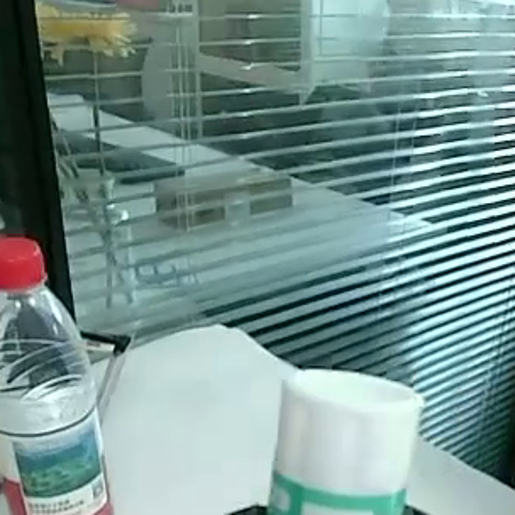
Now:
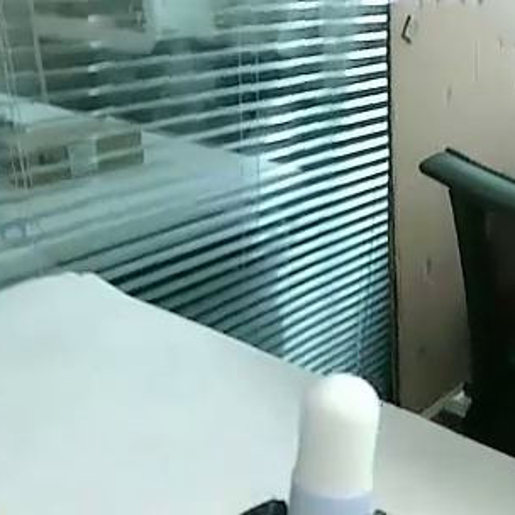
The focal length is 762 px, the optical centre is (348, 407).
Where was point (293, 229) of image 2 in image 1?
[430, 288]
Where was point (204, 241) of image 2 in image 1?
[343, 296]
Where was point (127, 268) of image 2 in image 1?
[268, 318]
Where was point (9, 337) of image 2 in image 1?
[160, 386]
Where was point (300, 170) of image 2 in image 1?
[443, 228]
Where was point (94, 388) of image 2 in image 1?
[233, 446]
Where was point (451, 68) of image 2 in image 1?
out of view
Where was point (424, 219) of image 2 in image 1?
out of view
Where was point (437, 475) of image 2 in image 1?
out of view
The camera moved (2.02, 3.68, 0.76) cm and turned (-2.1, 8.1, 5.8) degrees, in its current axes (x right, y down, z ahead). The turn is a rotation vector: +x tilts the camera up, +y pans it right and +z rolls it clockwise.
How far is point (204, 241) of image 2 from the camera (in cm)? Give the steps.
Match in image 1: (343, 296)
Lens distortion: small
Corrected for the turn = (343, 296) rotated by (2.1, -8.1, -5.8) degrees = (221, 272)
Disparity in y = 272 − 241 = 31 px
Pixels from centre = 272 − 407 = -135 px
Depth = (focal length × move down − pixels from centre × move ahead) / disparity = (762 × 3.68 − (-135) × 0.76) / 31 = (2804.16 − (-102.6)) / 31 = 2906.76 / 31 = 93.8 cm
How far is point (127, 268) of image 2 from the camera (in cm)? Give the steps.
Match in image 1: (268, 318)
Lens distortion: small
Corrected for the turn = (268, 318) rotated by (2.1, -8.1, -5.8) degrees = (146, 301)
Disparity in y = 301 − 268 = 33 px
Pixels from centre = 301 − 407 = -106 px
Depth = (focal length × move down − pixels from centre × move ahead) / disparity = (762 × 3.68 − (-106) × 0.76) / 33 = (2804.16 − (-80.56)) / 33 = 2884.72 / 33 = 87.4 cm
